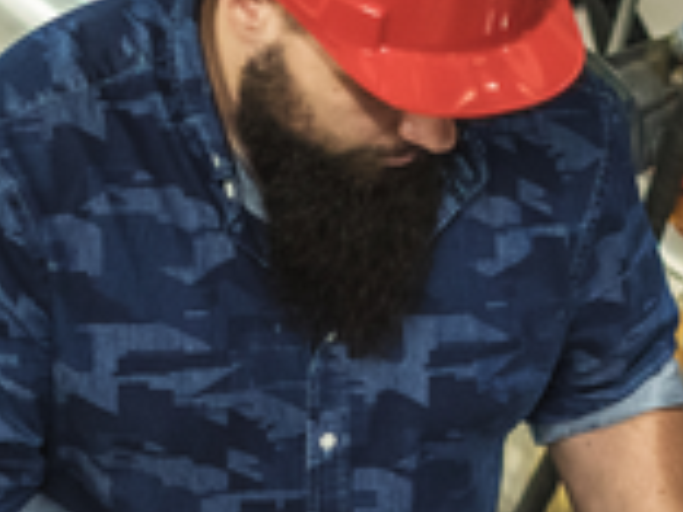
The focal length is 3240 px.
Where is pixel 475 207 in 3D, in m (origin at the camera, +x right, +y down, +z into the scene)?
(0.08, -0.03, 1.95)

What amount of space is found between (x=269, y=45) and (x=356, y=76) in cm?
6

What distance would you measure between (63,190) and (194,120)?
0.09 m

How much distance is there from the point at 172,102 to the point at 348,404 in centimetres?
22

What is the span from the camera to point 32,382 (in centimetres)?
193

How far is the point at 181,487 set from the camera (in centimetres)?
199

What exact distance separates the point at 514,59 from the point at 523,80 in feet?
0.05

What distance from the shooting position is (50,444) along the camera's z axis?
6.59 feet

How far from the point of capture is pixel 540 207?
1.97 metres

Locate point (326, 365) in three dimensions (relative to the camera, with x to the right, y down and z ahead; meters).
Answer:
(-0.01, 0.07, 1.95)

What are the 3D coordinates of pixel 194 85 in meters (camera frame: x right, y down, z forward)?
(-0.08, -0.10, 1.87)

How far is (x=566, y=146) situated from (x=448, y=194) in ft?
0.28

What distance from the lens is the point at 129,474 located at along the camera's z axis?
2000 millimetres

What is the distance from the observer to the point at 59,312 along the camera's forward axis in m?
1.92

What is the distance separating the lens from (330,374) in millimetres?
1952

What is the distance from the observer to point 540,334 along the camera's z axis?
6.55 ft

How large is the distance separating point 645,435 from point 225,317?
34cm

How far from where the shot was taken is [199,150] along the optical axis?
1877mm
